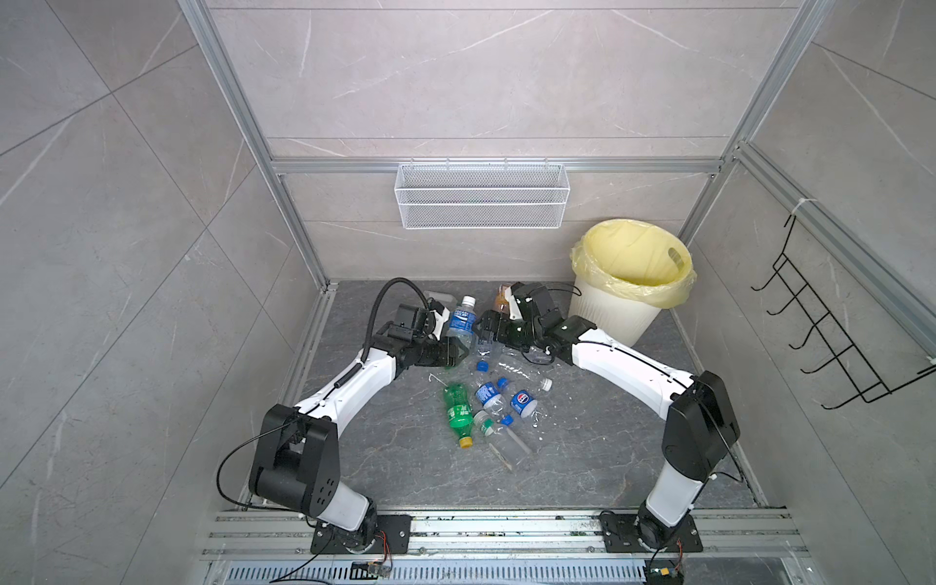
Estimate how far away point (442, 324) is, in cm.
80.8
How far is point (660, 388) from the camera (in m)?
0.496
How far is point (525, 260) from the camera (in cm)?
120.3
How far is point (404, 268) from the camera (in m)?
1.249
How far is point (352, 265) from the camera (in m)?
1.235
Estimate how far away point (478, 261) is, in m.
1.202
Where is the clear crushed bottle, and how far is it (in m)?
(523, 373), 0.947 m
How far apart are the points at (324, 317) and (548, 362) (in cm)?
78.9
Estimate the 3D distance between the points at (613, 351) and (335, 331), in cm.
85.0
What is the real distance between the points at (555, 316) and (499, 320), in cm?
13.1
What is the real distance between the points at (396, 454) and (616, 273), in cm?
81.5
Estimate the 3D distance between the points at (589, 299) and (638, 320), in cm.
13.4
